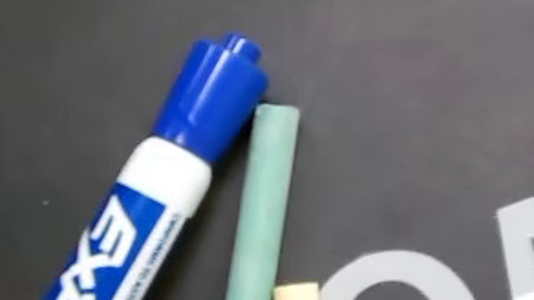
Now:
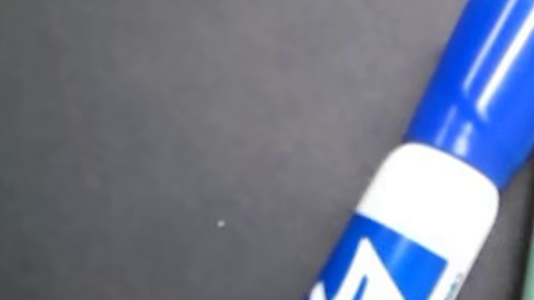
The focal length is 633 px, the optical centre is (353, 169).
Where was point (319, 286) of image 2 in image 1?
[87, 226]
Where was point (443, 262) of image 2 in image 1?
[163, 207]
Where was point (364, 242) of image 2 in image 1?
[114, 196]
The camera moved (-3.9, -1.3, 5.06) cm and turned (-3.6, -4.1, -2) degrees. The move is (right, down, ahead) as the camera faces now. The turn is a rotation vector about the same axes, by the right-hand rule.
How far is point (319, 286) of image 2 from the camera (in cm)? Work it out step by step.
In image 1: (87, 226)
Lens distortion: small
Without the rotation = (87, 226) rotated by (3.6, 4.1, 2) degrees = (139, 177)
Disparity in x = 139 - 319 = -180 px
Pixels from centre = 139 - 353 = -214 px
Depth = (focal length * move right - pixels from centre * move ahead) / disparity = (633 * (-3.9) - (-214) * 5.06) / (-180) = (-2468.7 - (-1082.84)) / (-180) = -1385.86 / (-180) = 7.7 cm
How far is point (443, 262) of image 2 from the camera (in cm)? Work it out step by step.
In image 1: (163, 207)
Lens distortion: small
Without the rotation = (163, 207) rotated by (3.6, 4.1, 2) degrees = (211, 161)
Disparity in x = 211 - 443 = -232 px
Pixels from centre = 211 - 353 = -142 px
Depth = (focal length * move right - pixels from centre * move ahead) / disparity = (633 * (-3.9) - (-142) * 5.06) / (-232) = (-2468.7 - (-718.52)) / (-232) = -1750.18 / (-232) = 7.5 cm
